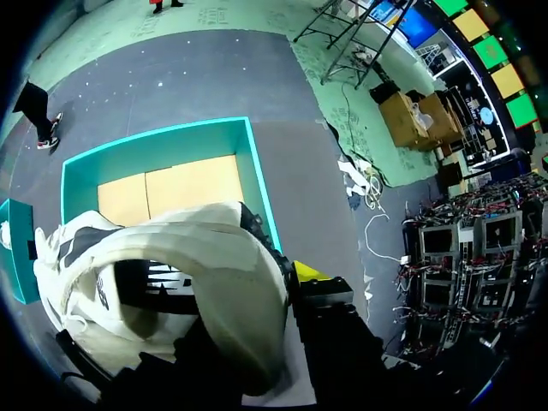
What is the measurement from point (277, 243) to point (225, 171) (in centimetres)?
20.7

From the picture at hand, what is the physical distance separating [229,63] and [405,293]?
10.386 feet

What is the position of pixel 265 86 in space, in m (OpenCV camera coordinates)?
(-0.118, -1.003, 1.435)

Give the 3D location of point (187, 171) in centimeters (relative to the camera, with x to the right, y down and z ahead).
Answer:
(-19.2, -5.4, 34.9)

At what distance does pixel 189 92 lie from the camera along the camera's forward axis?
1.204 m

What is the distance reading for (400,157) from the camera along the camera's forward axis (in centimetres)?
185.0

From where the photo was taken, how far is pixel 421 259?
1374mm

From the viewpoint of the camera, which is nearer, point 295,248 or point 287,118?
point 295,248

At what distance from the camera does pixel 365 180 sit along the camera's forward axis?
1.520 meters

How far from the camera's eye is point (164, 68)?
1.154 m

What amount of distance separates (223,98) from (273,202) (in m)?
1.273

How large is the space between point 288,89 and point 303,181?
144.1 centimetres

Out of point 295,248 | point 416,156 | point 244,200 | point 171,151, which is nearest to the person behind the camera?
point 171,151

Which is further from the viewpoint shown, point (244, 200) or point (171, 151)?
point (244, 200)

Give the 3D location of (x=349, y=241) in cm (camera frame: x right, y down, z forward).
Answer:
(19.9, 12.4, 46.6)

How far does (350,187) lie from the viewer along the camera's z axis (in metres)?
1.456

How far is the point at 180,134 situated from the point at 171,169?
0.123 m

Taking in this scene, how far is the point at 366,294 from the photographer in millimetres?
1348

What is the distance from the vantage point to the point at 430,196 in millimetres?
2042

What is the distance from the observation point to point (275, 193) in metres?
0.420

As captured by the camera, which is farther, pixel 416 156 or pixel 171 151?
pixel 416 156

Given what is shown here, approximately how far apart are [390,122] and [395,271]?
1.771 m

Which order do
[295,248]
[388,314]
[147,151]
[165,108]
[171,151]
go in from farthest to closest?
[388,314] → [165,108] → [295,248] → [171,151] → [147,151]
